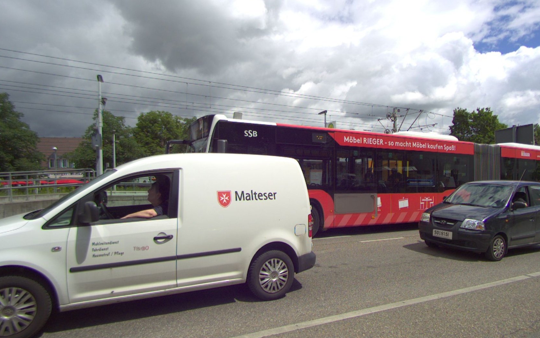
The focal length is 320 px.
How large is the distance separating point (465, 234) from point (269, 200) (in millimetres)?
4462

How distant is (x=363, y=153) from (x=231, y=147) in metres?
8.21

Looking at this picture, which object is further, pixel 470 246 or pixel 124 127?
pixel 124 127

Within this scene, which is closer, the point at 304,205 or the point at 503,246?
the point at 304,205

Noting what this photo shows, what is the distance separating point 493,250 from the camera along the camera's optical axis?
6.18 metres

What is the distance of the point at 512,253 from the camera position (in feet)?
21.8

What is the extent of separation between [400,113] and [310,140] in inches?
779

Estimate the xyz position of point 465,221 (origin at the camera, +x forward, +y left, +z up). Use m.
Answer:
(6.45, -3.97, -1.02)

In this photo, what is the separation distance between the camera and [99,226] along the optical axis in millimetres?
3111

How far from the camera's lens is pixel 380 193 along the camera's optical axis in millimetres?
9215

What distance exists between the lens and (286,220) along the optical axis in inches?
161

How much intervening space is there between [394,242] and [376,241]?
0.42 meters

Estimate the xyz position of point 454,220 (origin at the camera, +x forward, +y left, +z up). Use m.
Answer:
(6.39, -3.71, -0.99)

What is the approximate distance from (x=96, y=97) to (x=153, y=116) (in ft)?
146

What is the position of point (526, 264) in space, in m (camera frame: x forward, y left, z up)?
(5.88, -4.75, -1.70)

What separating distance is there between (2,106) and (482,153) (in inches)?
1300

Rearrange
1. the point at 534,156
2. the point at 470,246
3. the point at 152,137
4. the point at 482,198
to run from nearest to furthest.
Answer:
the point at 470,246
the point at 482,198
the point at 534,156
the point at 152,137

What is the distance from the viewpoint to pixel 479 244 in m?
6.09

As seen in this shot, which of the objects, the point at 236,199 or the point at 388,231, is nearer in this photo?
the point at 236,199

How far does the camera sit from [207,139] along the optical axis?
702cm

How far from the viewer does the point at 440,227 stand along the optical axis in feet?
21.4

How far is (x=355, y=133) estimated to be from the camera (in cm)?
882

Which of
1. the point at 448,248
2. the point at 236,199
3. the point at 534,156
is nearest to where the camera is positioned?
the point at 236,199
